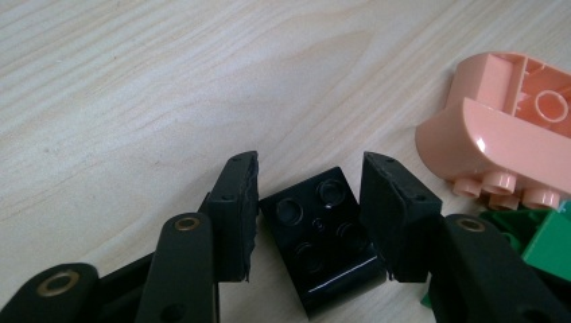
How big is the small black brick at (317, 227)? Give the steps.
Physical span ≈ 4.2 cm
Opposite edges: (298, 183), (346, 292)
Span in the image = √((346 - 298)² + (292 - 183)²) = 119 px
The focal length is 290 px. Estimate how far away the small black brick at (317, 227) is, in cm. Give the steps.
Depth = focal length × physical span / span in the image = 290 × 4.2 / 119 = 10.2 cm
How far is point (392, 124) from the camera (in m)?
0.130
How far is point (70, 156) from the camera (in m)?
0.117
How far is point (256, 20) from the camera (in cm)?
13.6
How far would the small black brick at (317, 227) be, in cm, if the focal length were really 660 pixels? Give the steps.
Depth = focal length × physical span / span in the image = 660 × 4.2 / 119 = 23.3 cm
